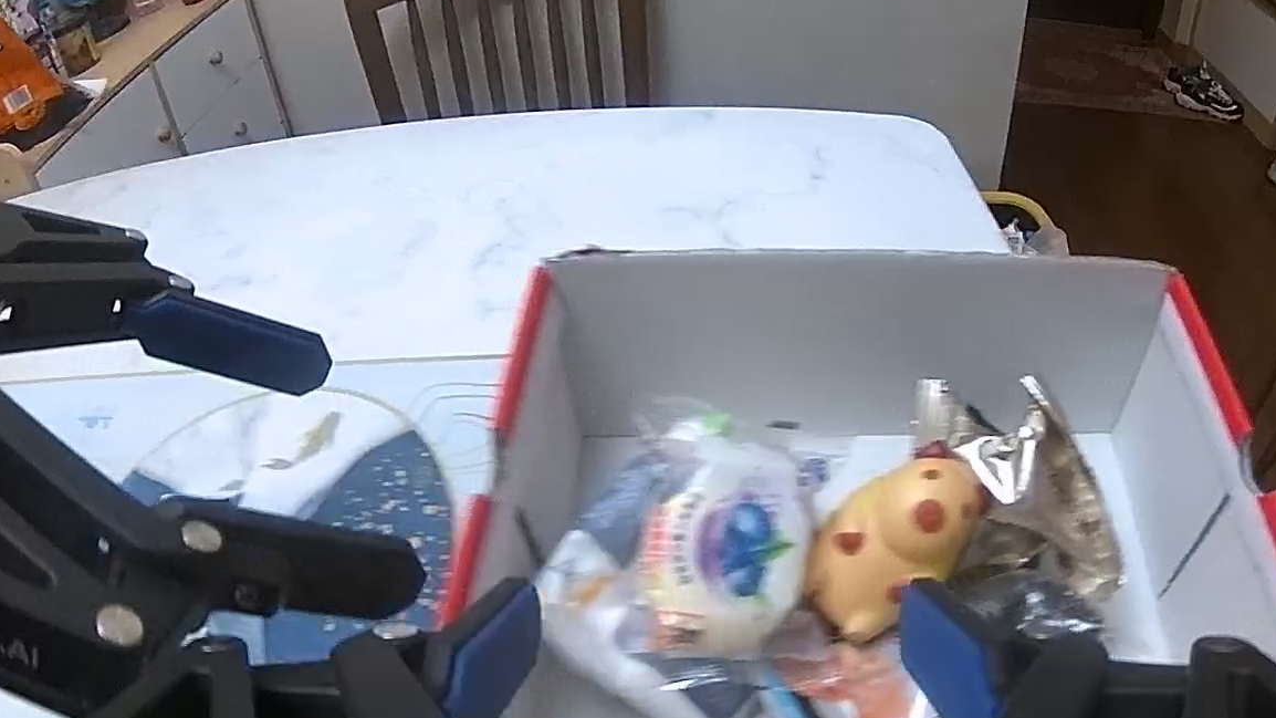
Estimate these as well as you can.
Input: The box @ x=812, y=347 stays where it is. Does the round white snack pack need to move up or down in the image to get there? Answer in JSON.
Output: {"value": "up"}
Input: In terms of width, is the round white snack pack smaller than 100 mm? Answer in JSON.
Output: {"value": true}
